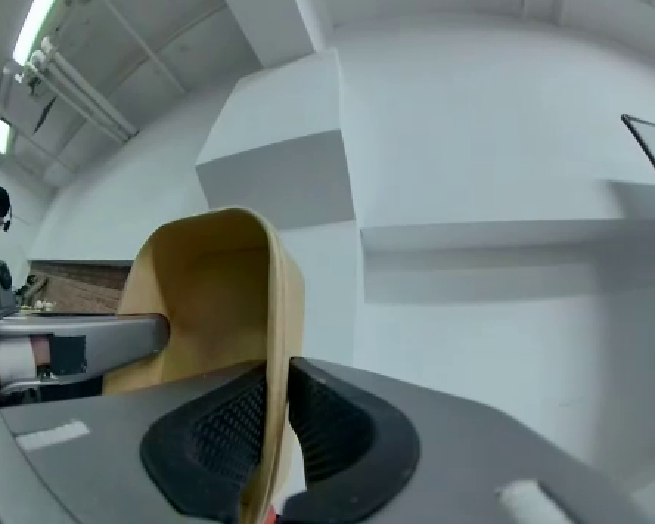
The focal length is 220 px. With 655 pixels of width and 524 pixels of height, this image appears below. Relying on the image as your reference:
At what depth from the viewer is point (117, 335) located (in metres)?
0.084

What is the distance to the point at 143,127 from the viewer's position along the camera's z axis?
1.658 m

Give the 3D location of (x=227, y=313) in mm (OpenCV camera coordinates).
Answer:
(-69, 37, 144)

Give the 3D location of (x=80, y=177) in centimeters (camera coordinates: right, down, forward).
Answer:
(-386.0, -133.5, 207.8)

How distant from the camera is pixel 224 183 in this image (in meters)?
0.527

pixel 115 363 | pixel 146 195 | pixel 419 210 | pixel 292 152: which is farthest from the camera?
pixel 146 195

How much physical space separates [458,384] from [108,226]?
1935mm

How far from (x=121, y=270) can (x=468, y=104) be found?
1.892 metres

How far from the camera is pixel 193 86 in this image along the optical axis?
1.614m

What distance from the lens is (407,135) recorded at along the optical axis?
2.020 ft

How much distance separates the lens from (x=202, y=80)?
5.187 feet

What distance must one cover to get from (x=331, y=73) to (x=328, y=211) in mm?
454

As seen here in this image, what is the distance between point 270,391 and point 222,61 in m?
2.509

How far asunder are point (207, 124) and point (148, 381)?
4.936ft

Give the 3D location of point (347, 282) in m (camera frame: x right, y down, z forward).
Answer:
(0.042, 0.043, 0.471)

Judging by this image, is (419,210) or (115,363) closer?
(115,363)

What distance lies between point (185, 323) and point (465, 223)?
564mm

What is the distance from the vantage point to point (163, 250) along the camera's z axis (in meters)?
0.141

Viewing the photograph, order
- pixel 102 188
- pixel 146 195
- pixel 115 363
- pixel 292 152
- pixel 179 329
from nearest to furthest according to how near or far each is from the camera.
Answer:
pixel 115 363, pixel 179 329, pixel 292 152, pixel 146 195, pixel 102 188

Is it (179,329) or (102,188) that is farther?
(102,188)

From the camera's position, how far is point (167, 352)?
134 mm

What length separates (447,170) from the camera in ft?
1.776

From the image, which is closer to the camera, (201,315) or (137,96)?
(201,315)
